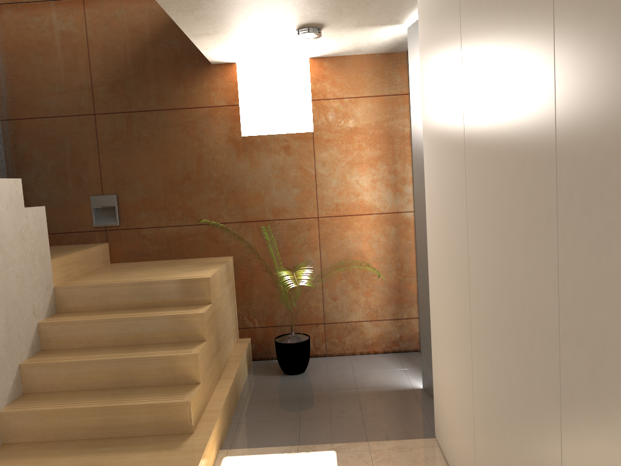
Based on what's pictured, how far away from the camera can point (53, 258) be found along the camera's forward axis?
368 centimetres

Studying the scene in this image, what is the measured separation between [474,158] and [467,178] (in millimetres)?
122

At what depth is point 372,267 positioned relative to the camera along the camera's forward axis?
4.58 meters

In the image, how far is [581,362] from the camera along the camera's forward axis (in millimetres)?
1252

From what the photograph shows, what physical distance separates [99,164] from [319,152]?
1.85 m

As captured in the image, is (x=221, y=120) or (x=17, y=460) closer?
(x=17, y=460)

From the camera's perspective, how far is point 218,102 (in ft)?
14.6

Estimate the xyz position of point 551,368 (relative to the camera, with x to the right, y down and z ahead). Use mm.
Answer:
(636, 356, 1419)

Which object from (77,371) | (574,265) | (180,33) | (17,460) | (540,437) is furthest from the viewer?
(180,33)

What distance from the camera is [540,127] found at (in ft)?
4.58

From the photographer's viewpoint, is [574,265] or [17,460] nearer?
[574,265]

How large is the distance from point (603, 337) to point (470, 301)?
1008 millimetres

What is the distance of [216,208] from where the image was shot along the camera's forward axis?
4.54 m

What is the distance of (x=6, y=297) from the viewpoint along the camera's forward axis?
120 inches

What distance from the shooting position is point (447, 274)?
8.25 ft

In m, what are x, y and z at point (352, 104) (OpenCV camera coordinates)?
(0.34, -1.07, 4.45)

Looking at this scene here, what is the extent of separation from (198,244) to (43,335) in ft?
4.92

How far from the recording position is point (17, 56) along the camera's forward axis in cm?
443

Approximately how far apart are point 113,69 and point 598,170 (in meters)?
4.17

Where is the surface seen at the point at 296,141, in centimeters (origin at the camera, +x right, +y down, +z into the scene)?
(-12, -76, 448)

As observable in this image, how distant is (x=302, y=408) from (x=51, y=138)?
302 centimetres

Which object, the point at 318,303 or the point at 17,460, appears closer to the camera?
the point at 17,460

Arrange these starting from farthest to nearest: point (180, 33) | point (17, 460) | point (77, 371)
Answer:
point (180, 33) → point (77, 371) → point (17, 460)
